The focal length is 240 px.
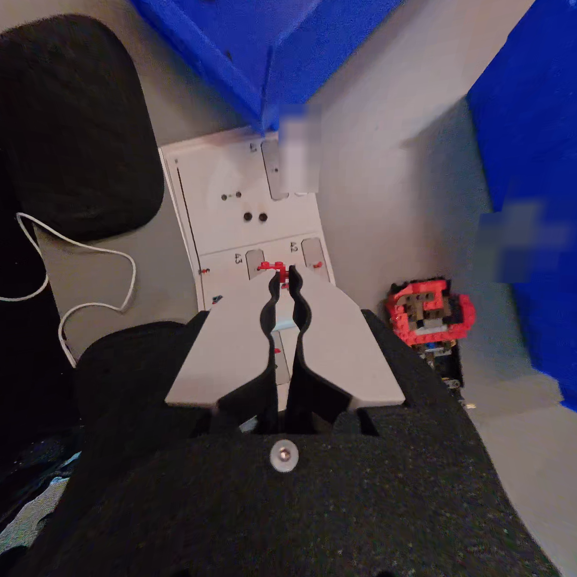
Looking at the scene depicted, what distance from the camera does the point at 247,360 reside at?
0.075m

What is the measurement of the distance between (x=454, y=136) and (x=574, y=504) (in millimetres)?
380

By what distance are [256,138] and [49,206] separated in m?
0.191

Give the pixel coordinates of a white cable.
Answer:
(94, 248)

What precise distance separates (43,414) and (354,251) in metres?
0.340

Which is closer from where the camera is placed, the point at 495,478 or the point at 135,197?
the point at 495,478

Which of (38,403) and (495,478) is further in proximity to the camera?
(38,403)

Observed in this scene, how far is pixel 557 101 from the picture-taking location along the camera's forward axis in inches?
5.80

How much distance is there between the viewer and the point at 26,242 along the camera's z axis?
0.226 m

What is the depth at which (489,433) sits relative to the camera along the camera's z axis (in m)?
0.238

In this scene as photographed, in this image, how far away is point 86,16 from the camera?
0.204 m

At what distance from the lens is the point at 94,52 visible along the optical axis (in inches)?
8.02

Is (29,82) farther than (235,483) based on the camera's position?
Yes

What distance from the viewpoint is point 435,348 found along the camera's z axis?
0.713 ft

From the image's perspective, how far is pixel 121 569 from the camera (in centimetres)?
3.7

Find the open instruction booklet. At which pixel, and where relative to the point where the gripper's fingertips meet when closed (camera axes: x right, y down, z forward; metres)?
(249, 203), offset (-0.035, -0.070, 0.083)

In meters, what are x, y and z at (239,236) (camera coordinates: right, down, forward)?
(-0.046, -0.049, 0.228)

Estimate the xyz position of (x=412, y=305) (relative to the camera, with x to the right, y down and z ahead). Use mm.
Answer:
(105, 14, 206)

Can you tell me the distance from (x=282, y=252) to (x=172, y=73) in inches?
7.50
